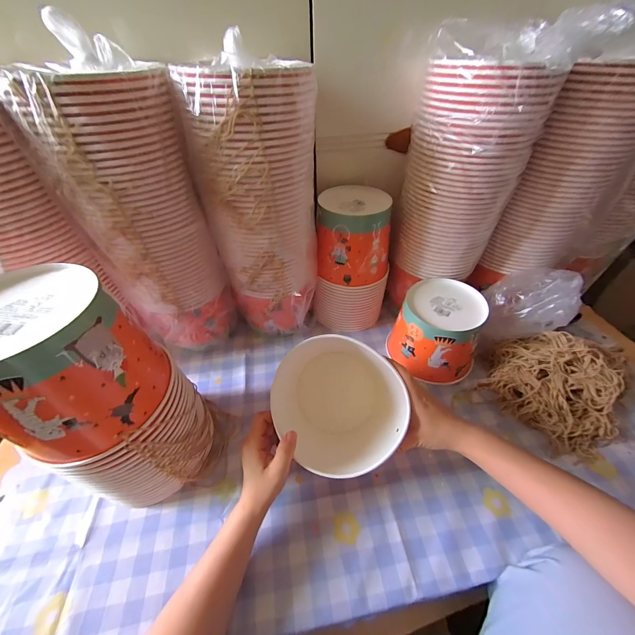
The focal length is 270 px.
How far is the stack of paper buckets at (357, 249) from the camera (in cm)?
54.8
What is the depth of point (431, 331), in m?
0.432
